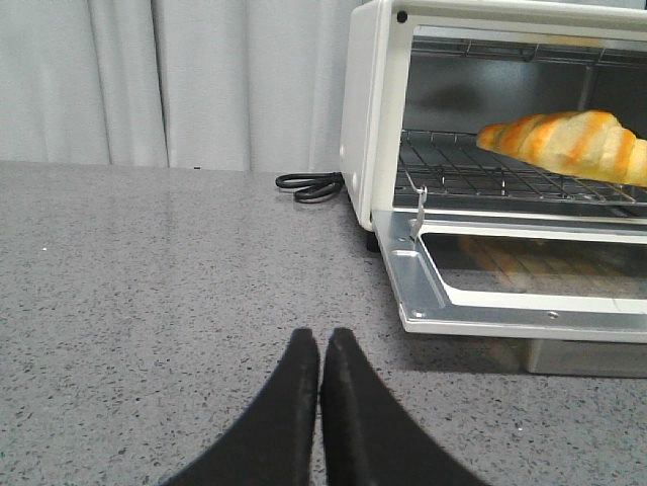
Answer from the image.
Do you know how far the fingertips are from the bread at pixel <580, 144>? Answer: 355 millimeters
